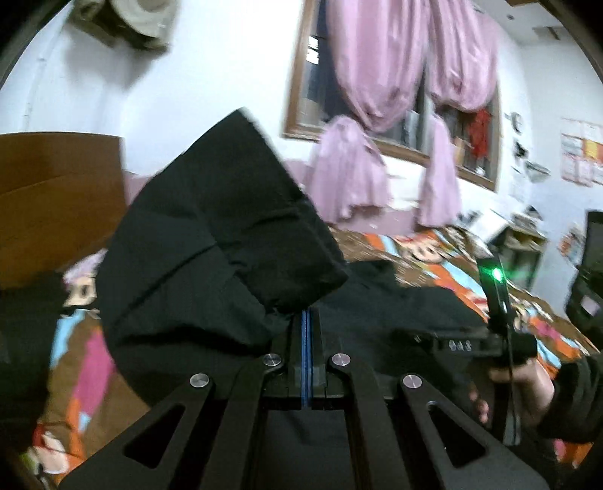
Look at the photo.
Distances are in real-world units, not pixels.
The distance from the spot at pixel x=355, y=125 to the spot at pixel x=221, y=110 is 684 mm.
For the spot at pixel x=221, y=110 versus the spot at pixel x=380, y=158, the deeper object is the spot at pixel x=380, y=158.
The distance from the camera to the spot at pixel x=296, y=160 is 1111 mm.
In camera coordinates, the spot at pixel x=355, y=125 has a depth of 1034 mm.
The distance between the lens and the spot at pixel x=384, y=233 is 1337 mm.
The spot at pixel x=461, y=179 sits 1280 mm from the camera.
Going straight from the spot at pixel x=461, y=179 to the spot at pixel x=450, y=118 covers 443 mm.
